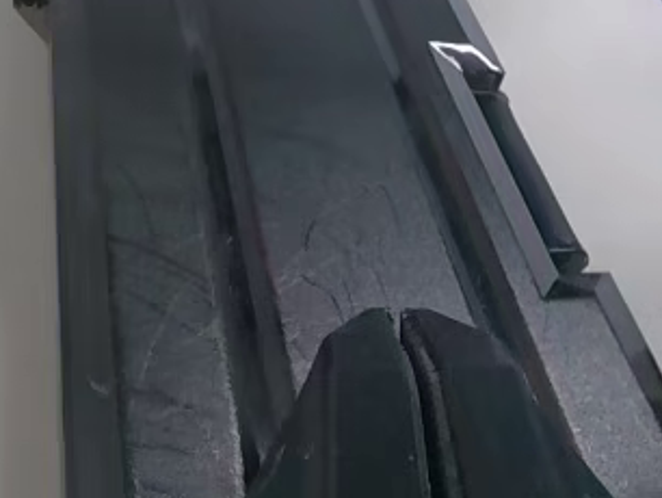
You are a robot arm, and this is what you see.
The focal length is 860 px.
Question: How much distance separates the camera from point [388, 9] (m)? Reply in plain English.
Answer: 0.173 meters or so.

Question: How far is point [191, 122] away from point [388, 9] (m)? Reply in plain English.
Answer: The distance is about 0.059 meters.

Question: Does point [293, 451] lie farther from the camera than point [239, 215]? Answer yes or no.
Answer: no

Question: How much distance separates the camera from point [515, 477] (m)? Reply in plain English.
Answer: It's about 0.064 meters away.

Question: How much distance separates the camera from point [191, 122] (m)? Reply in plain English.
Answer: Estimated at 0.132 meters.

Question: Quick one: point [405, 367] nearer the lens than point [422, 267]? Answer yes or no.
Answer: yes

